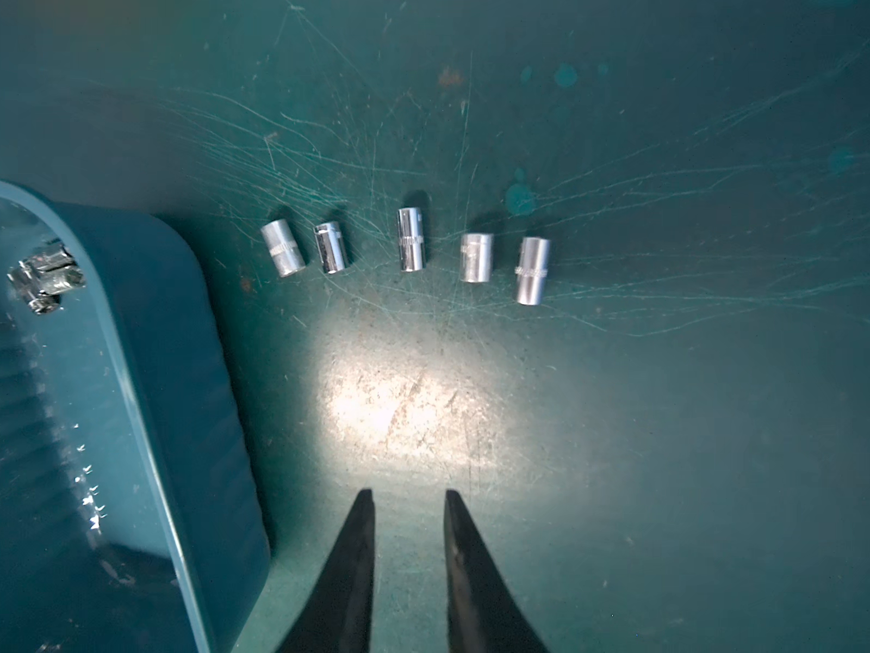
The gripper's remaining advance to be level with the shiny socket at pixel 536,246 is 78 mm.
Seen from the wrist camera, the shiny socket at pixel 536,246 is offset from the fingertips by 53 mm to the right.
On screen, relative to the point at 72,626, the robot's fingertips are higher.
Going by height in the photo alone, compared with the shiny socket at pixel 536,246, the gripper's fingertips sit lower.
